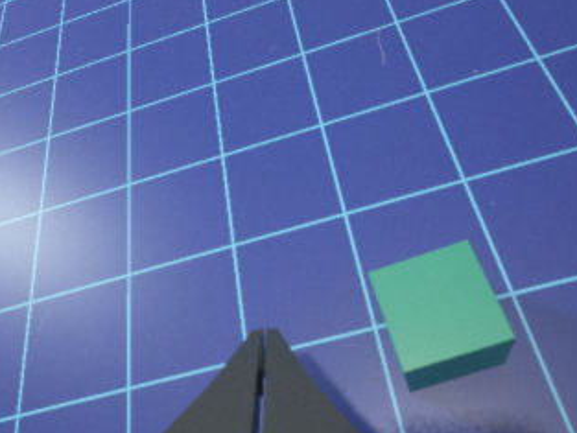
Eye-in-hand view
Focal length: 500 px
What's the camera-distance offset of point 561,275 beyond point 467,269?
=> Point 561,275 sits deeper in the scene than point 467,269, by 2.6 cm.
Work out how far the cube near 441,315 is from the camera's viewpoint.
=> The camera sees the cube near 441,315 at a depth of 16.6 cm.
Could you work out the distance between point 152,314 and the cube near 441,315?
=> The actual distance between point 152,314 and the cube near 441,315 is close to 13.7 cm.
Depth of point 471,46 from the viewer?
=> Measured from the camera, point 471,46 is 26.3 cm away.
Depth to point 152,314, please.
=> In this image, the depth of point 152,314 is roughly 23.8 cm.
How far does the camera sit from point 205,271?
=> Point 205,271 sits 24.1 cm from the camera.
